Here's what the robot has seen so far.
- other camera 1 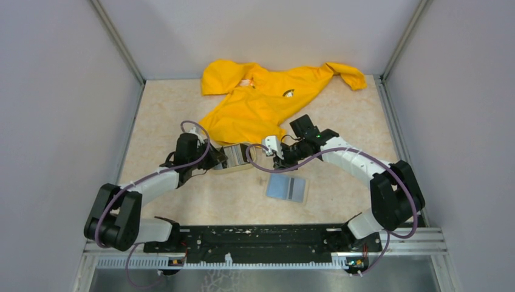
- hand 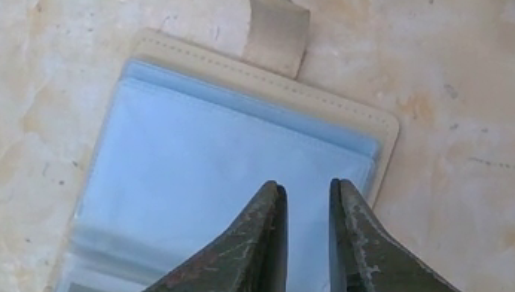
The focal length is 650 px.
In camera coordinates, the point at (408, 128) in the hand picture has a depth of 0.24 m.
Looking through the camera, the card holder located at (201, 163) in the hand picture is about 0.24 m away.
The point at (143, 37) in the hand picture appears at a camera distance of 0.24 m.
